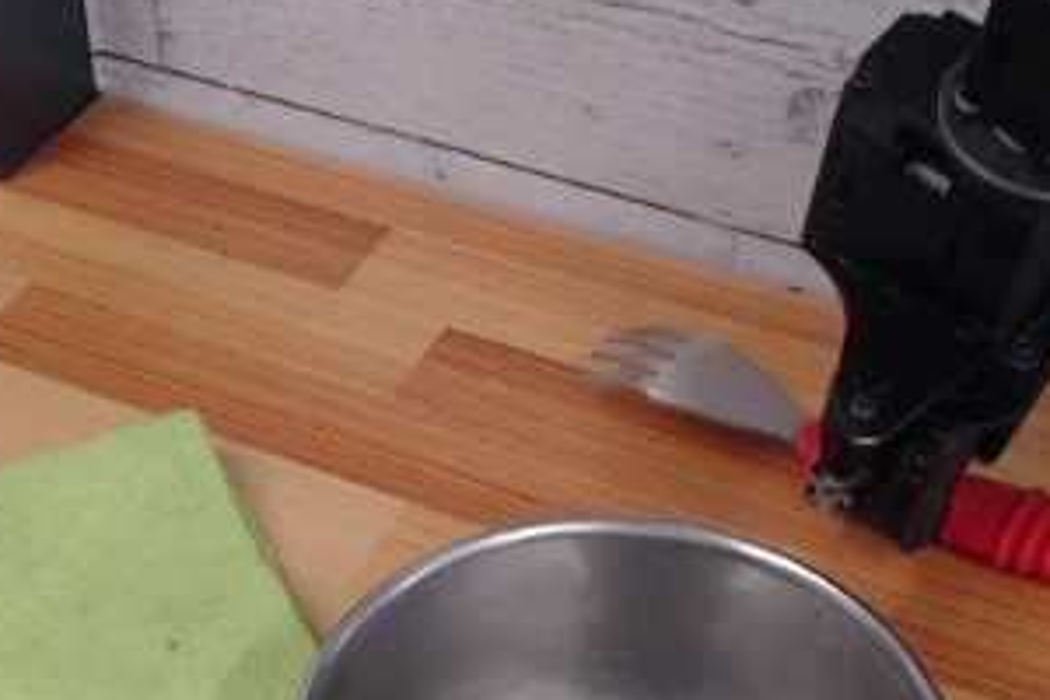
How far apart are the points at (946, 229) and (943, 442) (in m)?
0.04
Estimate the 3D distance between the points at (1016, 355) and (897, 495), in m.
0.04
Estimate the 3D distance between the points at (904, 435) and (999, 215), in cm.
5.1
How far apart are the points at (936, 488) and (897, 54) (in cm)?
8.8
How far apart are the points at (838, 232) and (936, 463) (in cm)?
5.0
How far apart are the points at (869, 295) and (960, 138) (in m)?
0.05
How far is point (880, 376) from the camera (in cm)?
41.2
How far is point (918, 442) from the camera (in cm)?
42.5
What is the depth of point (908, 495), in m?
0.44
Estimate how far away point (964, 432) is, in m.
0.42
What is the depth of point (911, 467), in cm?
43.1
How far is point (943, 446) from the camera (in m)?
0.42
